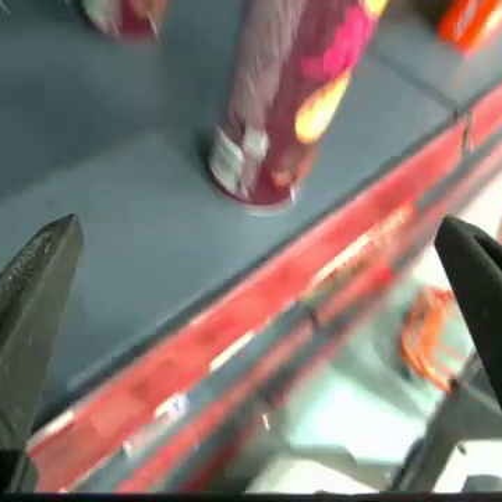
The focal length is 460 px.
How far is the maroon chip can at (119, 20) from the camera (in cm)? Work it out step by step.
Real span ≈ 5.3 cm
Edge pixels: (89, 20), (159, 20)
Span in pixels = 159 − 89 = 70 px
Distance from the camera = focal length × real span / span in pixels = 460 × 5.3 / 70 = 34.8 cm
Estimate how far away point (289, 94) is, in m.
0.22
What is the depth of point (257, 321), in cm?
28.2
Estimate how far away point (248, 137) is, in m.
0.24
